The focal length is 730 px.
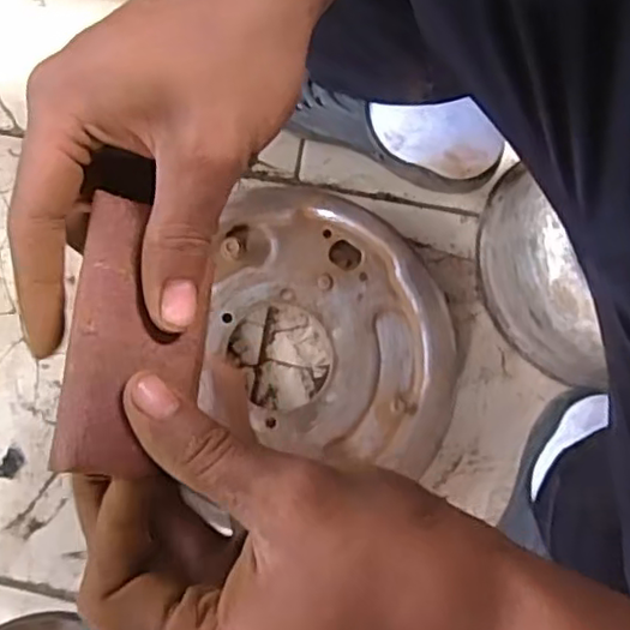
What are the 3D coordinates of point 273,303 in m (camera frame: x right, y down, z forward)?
(-0.040, -0.013, 0.670)

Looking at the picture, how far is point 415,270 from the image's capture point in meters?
0.660

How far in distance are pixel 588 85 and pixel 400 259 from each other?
0.888ft

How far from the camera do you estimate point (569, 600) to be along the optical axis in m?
0.232

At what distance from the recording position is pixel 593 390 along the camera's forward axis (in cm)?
67.1

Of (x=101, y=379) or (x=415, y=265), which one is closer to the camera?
(x=101, y=379)

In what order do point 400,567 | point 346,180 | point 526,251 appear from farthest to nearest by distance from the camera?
point 346,180
point 526,251
point 400,567

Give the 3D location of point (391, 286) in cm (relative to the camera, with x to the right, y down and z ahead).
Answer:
(6.6, -2.8, 67.0)

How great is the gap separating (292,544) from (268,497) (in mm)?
14

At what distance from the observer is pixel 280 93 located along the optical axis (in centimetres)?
23.2

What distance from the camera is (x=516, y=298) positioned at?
630 mm

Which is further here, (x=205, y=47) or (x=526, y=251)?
(x=526, y=251)

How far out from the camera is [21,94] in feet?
2.239

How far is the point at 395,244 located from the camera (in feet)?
2.170

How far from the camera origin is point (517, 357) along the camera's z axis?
688mm

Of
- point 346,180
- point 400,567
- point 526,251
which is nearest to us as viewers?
point 400,567

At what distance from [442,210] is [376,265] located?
0.092 meters

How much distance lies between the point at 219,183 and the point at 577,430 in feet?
1.532

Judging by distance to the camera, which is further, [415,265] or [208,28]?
[415,265]

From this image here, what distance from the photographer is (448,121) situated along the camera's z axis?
0.587 metres

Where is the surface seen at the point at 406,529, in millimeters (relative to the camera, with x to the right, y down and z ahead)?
(25, 61, 222)

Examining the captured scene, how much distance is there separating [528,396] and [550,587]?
0.476 meters

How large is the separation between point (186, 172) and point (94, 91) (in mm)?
39
